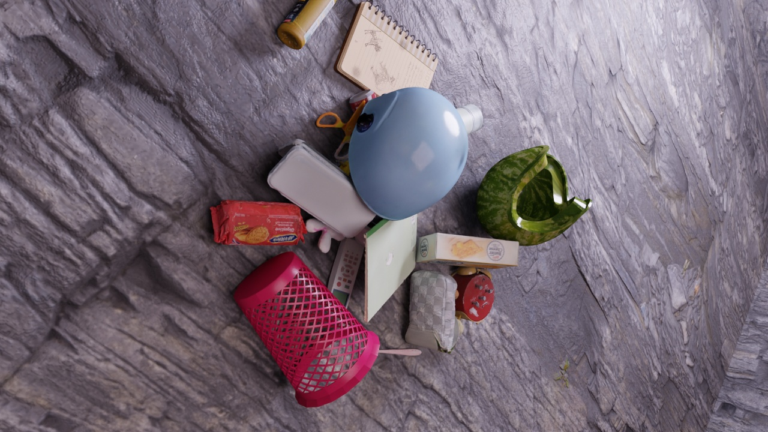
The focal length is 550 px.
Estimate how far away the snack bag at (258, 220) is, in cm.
95.4
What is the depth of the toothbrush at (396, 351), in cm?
120.3
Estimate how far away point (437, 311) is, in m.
1.161
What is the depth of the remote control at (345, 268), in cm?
110.1
